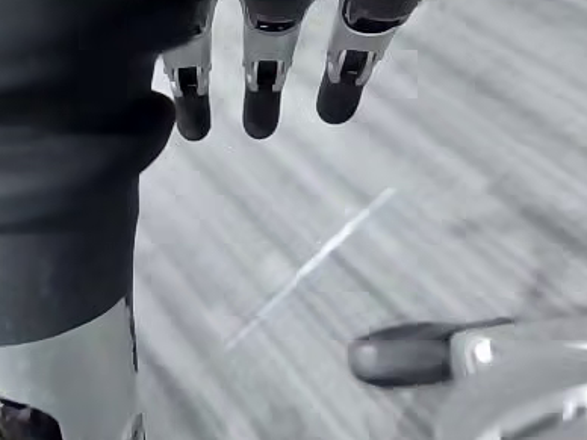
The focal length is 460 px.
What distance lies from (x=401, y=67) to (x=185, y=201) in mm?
383

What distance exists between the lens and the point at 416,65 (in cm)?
71.1

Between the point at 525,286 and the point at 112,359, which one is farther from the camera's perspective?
the point at 525,286

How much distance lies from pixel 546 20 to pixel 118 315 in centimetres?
76.5

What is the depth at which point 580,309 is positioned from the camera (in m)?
0.579

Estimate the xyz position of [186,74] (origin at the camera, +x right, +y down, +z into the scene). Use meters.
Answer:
(-0.034, -0.047, 0.146)

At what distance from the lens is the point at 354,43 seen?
0.137 m

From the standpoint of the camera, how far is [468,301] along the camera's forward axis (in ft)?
1.981

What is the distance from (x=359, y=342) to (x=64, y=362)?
1.868 feet

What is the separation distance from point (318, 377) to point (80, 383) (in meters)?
0.589

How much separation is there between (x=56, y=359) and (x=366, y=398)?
590 millimetres

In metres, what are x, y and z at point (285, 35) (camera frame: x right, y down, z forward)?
(-0.003, -0.056, 0.142)

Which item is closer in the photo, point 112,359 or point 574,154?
point 112,359

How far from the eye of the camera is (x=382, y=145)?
2.259 ft

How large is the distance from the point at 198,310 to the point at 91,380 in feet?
2.097

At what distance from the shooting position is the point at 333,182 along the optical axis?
2.257 feet

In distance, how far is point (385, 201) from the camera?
2.178 feet

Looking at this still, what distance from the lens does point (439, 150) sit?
0.668m

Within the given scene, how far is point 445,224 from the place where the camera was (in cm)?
63.8

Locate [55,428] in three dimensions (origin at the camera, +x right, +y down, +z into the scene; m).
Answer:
(-0.033, 0.029, 0.058)

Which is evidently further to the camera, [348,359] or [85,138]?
[348,359]
